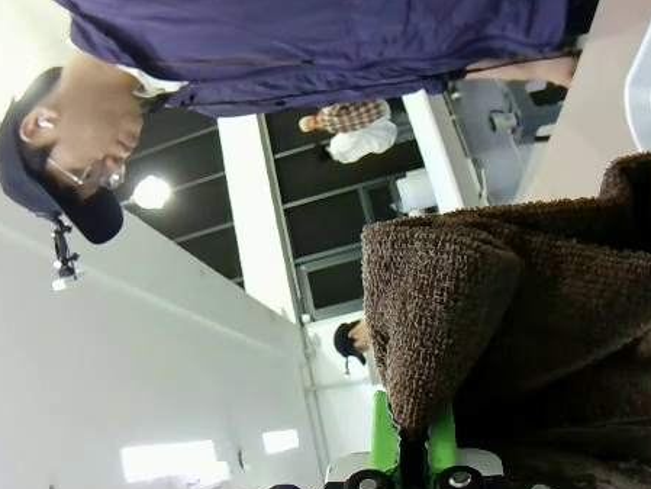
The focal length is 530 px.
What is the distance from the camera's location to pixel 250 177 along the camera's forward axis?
244.61 inches

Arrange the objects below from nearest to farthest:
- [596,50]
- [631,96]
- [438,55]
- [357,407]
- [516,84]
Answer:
1. [631,96]
2. [596,50]
3. [438,55]
4. [516,84]
5. [357,407]

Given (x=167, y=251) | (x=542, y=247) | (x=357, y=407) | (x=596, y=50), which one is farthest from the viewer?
(x=357, y=407)

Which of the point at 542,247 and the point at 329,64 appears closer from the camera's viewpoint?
the point at 542,247

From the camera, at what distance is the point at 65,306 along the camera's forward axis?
2212mm

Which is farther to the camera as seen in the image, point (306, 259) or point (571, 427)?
point (306, 259)

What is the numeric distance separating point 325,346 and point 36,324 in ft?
14.506

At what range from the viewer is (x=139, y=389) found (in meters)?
2.623

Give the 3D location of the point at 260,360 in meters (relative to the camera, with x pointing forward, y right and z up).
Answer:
(4.708, -0.591, -1.053)

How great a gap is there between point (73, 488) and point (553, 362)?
2.252 metres

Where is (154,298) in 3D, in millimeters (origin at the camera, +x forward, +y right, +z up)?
(3097, -1040, -322)

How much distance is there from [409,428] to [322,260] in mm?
6152

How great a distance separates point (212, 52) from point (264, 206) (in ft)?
18.243

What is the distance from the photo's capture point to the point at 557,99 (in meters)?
2.228

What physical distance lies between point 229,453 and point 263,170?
143.19 inches

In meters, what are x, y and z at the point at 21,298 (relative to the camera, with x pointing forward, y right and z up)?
(1.914, -1.244, -0.209)

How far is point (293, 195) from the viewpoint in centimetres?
628.6

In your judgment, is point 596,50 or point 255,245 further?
point 255,245

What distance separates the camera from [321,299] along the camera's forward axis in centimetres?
621.2

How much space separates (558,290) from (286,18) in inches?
21.14

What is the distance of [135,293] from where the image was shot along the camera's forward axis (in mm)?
2891

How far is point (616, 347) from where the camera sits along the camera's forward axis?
11.2 cm

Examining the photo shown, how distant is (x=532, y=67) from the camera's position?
785mm
